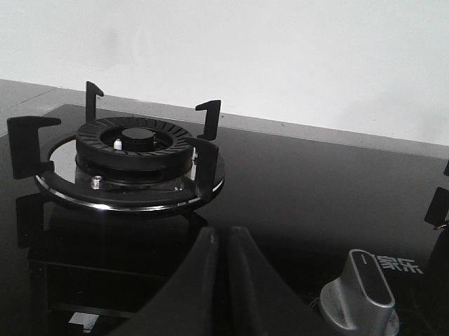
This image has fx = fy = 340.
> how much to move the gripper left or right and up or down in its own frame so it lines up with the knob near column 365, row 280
The gripper should go 7.4 centimeters right and 5.3 centimeters down.
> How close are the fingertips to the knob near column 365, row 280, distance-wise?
Around 10.2 centimeters to the knob near column 365, row 280.
